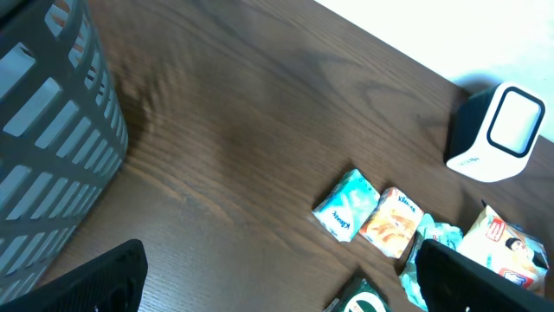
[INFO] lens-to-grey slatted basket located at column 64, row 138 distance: 7 inches
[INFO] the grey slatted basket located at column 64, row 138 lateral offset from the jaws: Left by 5 inches
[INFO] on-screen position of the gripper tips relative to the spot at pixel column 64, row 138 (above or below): Below
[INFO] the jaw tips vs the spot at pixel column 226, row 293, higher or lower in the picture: Higher
